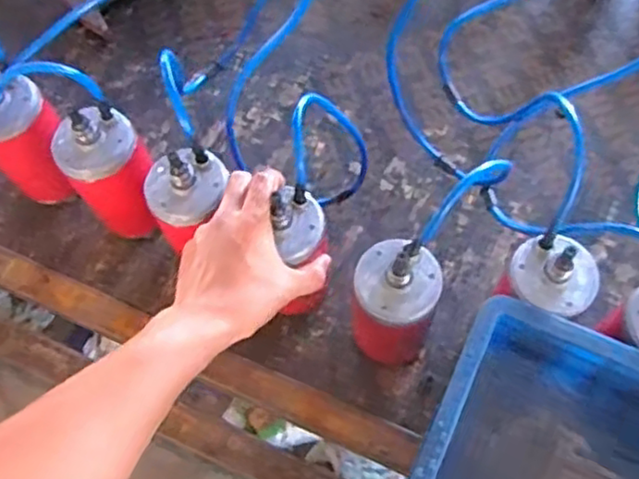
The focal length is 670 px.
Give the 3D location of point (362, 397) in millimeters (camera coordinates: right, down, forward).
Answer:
(42, 152, 646)

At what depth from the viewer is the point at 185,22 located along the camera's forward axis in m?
0.860

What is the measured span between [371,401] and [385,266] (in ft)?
0.532

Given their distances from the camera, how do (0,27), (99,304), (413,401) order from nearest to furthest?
(413,401) → (99,304) → (0,27)

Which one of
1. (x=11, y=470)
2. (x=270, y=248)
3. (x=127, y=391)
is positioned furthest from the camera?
(x=270, y=248)

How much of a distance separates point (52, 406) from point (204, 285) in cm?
14.3

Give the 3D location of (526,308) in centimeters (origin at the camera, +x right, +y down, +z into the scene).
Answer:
(16.4, 5.5, 52.2)

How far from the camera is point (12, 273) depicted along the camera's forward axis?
2.356 ft

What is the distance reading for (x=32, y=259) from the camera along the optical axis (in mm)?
731

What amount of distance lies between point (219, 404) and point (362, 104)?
0.842 m

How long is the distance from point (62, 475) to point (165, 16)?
626 millimetres

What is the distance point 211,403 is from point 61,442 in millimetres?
1024

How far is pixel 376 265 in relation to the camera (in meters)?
0.555

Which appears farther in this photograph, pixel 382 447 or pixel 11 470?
pixel 382 447

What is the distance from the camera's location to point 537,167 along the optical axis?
2.423ft

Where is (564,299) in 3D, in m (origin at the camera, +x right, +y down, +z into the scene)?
(0.200, 0.049, 0.534)

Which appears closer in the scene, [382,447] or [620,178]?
[382,447]

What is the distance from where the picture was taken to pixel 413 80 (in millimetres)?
795

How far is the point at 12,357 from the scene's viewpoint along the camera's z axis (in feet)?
2.228

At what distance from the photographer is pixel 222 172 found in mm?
597

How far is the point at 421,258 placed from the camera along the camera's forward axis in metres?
0.556

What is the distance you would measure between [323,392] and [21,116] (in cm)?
39.2

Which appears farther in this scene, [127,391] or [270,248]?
[270,248]
